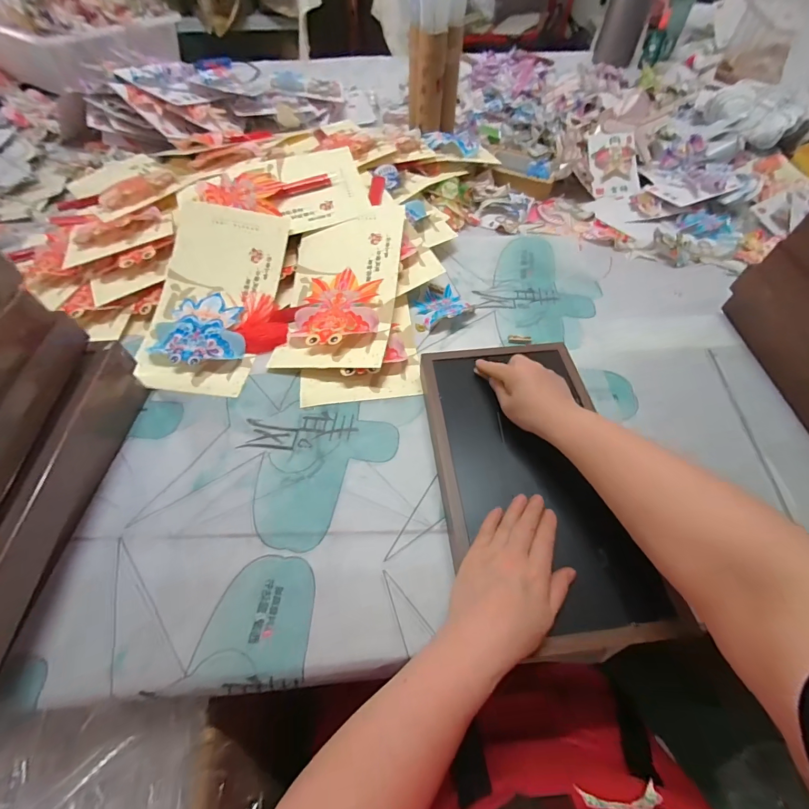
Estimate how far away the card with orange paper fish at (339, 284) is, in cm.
60.4
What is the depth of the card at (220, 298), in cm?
59.1
